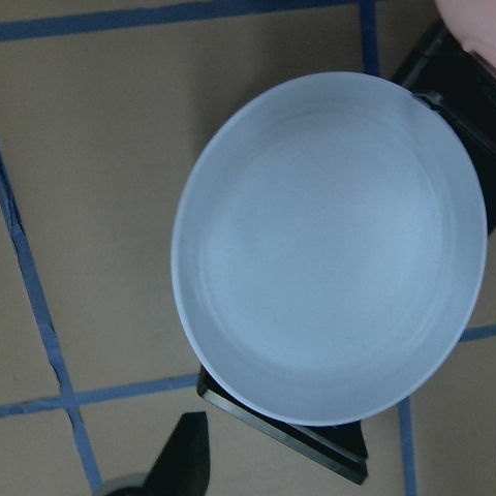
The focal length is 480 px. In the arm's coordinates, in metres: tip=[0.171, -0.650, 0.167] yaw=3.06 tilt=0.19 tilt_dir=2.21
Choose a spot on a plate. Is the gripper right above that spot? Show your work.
Plate: pixel (328, 250)
Where the gripper would land: (303, 277)
Offset right in the image ≈ 0.017 m
Offset up in the image ≈ 0.017 m
Image right, in the arm's axes = (cos(yaw), sin(yaw)) = (cos(3.06), sin(3.06)) = (-0.997, 0.082)
Image up, in the arm's axes = (-sin(yaw), cos(yaw)) = (-0.082, -0.997)
Move = offset right · image right + offset up · image up = 0.017 · (-0.997, 0.082) + 0.017 · (-0.082, -0.997) = (-0.018, -0.016) m
New position = tip + move = (0.171, -0.650) + (-0.018, -0.016) = (0.153, -0.666) m
Distance to move = √((-0.018)² + (-0.016)²) = 0.024 m
Lined up (within 0.02 m)? 0.024 ≥ 0.02, so no
